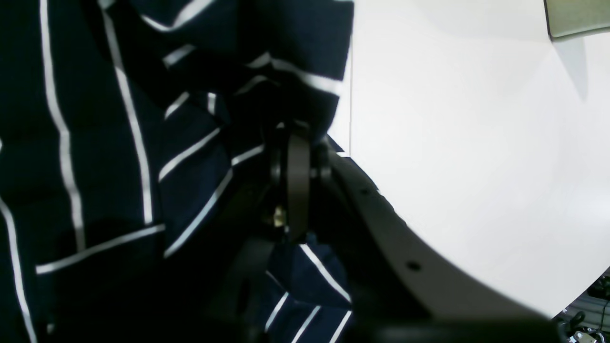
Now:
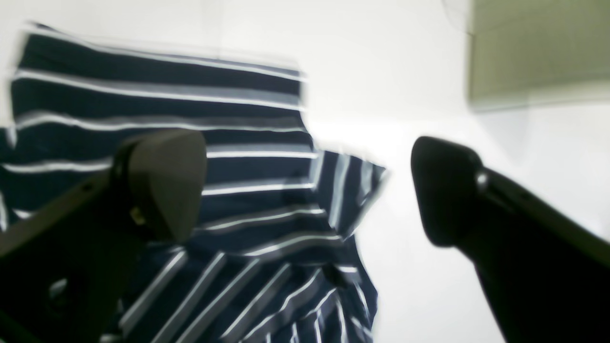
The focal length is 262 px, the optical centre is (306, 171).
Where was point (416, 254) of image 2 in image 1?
[523, 197]
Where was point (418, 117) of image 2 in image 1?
[519, 51]
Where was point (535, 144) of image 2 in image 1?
[603, 97]
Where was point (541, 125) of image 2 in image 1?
[606, 78]
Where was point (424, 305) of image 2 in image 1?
[531, 255]
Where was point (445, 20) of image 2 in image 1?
out of view
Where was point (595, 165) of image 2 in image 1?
out of view
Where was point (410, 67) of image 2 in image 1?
out of view
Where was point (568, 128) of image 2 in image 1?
out of view
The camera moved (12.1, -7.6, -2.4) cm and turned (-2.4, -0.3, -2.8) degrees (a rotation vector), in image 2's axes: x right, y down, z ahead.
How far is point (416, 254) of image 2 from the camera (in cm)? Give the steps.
Same point in image 1: (523, 197)
Lens distortion: small
Without the rotation = (523, 197) rotated by (2.4, 0.3, 2.8) degrees = (523, 197)
Shift in x = 523 - 416 = 107 px
Pixels from centre = 523 - 306 = 217 px
Depth = (focal length * move right - pixels from centre * move ahead) / shift = (262 * 12.1 - 217 * (-2.4)) / 107 = (3170.2 - (-520.8)) / 107 = 3691 / 107 = 34.5 cm
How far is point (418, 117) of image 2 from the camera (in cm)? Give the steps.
Same point in image 1: (519, 51)
Lens distortion: small
Without the rotation = (519, 51) rotated by (2.4, 0.3, 2.8) degrees = (532, 48)
Shift in x = 532 - 418 = 114 px
Pixels from centre = 532 - 306 = 226 px
Depth = (focal length * move right - pixels from centre * move ahead) / shift = (262 * 12.1 - 226 * (-2.4)) / 114 = (3170.2 - (-542.4)) / 114 = 3712.6 / 114 = 32.6 cm
